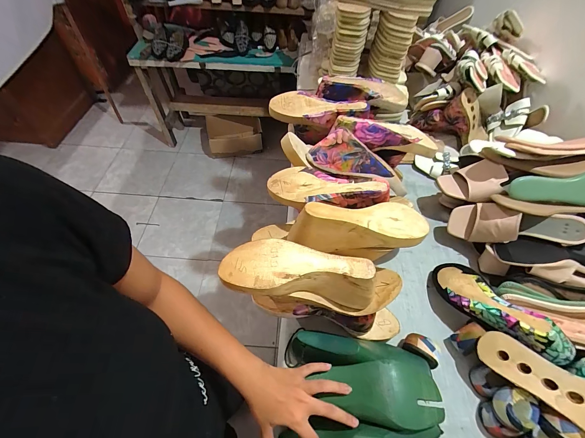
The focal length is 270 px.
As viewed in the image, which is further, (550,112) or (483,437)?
(550,112)

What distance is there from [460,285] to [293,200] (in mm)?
379

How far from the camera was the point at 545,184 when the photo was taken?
0.57m

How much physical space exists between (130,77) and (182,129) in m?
0.71

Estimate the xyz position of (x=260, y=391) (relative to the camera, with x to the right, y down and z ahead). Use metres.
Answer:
(-0.043, 0.236, 0.363)

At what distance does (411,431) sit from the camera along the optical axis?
373 millimetres

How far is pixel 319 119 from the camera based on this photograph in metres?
0.58

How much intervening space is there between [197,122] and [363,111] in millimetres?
1936

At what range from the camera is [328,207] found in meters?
0.42

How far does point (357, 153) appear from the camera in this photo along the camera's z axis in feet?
1.67

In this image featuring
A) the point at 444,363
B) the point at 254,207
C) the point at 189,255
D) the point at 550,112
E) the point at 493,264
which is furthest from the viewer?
the point at 254,207

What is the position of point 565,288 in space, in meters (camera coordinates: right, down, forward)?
(0.550, 0.139, 0.536)

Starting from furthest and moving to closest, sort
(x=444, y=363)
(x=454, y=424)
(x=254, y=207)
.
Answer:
(x=254, y=207) > (x=444, y=363) > (x=454, y=424)

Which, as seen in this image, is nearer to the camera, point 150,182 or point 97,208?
point 97,208

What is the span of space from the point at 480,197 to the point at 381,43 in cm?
46.7

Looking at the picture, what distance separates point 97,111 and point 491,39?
2.73 meters

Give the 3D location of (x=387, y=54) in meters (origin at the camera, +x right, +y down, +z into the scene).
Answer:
(0.247, -0.427, 0.689)

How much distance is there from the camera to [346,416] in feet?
1.24

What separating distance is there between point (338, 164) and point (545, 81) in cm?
73.7

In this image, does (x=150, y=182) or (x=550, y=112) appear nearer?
(x=550, y=112)

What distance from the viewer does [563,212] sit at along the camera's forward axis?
1.802 feet

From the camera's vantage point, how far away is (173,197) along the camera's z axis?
1.71m

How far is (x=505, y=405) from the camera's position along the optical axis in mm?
418
